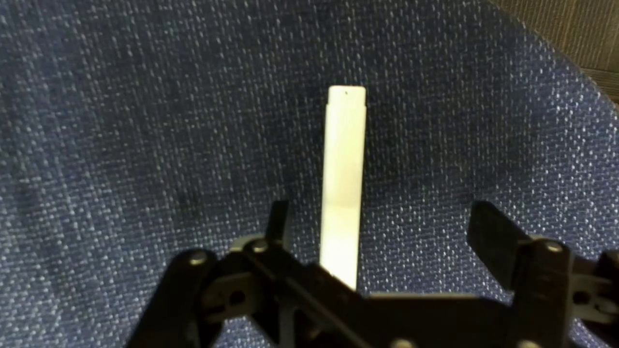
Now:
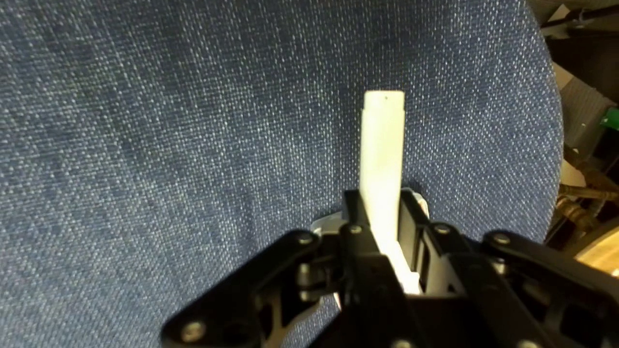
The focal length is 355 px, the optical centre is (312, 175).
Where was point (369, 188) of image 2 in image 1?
moved
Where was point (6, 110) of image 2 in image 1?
out of view
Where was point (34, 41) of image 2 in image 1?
out of view
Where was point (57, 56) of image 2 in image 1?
out of view
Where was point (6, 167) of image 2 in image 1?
out of view
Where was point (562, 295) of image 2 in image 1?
on the gripper
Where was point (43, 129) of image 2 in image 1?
out of view
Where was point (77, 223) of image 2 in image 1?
out of view
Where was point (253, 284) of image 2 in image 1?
on the gripper
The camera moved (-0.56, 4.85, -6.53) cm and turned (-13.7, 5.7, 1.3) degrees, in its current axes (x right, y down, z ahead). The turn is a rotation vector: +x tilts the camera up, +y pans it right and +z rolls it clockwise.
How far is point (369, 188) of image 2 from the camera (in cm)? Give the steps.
Match in image 1: it moved, so can't triangulate
Depth ≈ 15.5 cm
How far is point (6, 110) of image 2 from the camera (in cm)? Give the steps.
Match in image 1: out of view, so can't triangulate
Depth ≈ 21.1 cm
